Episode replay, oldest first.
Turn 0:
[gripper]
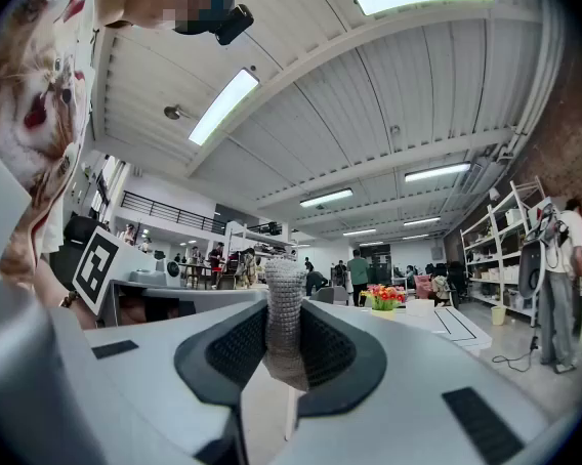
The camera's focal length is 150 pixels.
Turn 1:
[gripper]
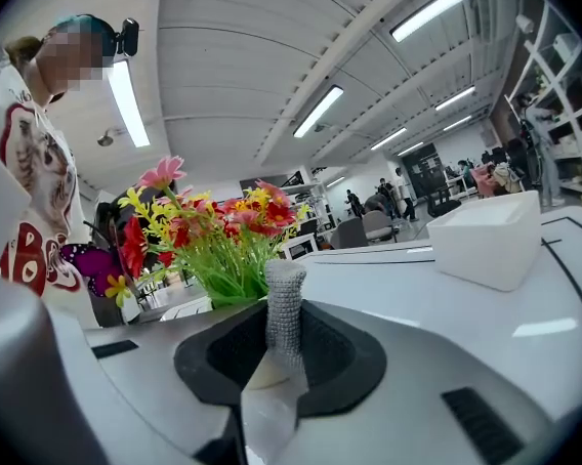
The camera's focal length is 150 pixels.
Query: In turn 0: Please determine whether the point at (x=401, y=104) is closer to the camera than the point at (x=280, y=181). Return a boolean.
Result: true
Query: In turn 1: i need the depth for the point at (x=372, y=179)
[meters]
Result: From the lens, the point at (x=372, y=179) is about 4.38 metres away.
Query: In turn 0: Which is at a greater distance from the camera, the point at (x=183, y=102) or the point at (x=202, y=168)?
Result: Of the point at (x=183, y=102) and the point at (x=202, y=168), the one sitting further away is the point at (x=202, y=168).
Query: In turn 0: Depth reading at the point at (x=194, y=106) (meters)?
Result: Judging by eye, the point at (x=194, y=106) is 1.43 metres from the camera.
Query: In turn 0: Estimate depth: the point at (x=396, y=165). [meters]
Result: The point at (x=396, y=165) is at a depth of 2.26 metres.
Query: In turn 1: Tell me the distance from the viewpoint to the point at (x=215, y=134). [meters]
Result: In camera coordinates, the point at (x=215, y=134) has a depth of 2.28 metres.
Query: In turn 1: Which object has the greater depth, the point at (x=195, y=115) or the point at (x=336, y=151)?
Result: Out of the point at (x=195, y=115) and the point at (x=336, y=151), the one further from the camera is the point at (x=336, y=151).
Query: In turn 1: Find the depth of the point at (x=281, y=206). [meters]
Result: The distance between the lens and the point at (x=281, y=206) is 0.15 metres.
